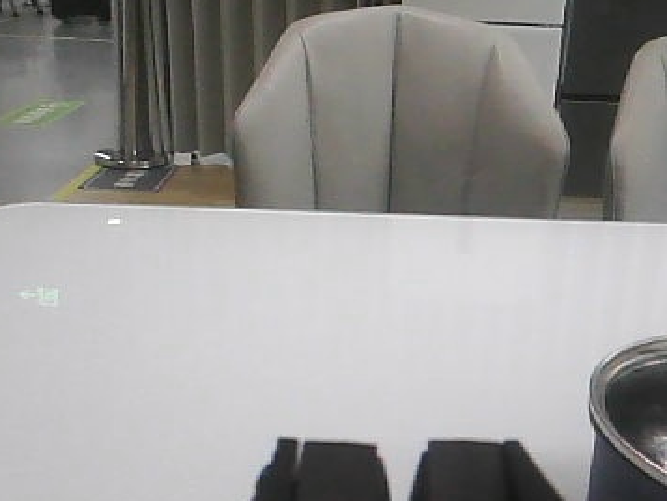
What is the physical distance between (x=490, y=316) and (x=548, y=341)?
0.185 ft

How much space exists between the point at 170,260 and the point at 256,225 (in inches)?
4.87

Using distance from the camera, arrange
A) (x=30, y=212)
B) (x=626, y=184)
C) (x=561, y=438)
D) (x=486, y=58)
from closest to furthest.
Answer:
(x=561, y=438), (x=30, y=212), (x=626, y=184), (x=486, y=58)

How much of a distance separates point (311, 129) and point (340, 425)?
849 millimetres

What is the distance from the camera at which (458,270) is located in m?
0.784

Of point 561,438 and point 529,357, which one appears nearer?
point 561,438

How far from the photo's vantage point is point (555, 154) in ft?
4.138

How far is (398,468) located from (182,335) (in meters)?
0.217

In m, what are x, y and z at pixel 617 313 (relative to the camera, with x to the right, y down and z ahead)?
(0.221, 0.049, 0.698)

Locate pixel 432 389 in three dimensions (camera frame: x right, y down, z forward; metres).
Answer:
(0.062, 0.088, 0.572)

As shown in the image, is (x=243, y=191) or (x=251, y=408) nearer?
(x=251, y=408)

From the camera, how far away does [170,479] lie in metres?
0.473

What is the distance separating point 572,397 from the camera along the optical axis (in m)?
0.567

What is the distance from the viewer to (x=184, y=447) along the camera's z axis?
0.503 metres

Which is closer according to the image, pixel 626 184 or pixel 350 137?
pixel 626 184

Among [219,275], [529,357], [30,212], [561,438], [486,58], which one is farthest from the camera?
[486,58]

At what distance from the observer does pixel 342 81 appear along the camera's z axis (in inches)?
52.89

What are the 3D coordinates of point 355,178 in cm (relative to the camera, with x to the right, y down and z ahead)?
(3.4, -10.6, 136.2)

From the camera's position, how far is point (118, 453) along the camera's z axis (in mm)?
495

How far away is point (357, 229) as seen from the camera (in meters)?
0.881

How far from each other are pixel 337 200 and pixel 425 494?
126.7 cm

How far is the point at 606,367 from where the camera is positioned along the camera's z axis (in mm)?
404

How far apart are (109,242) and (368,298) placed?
0.826ft
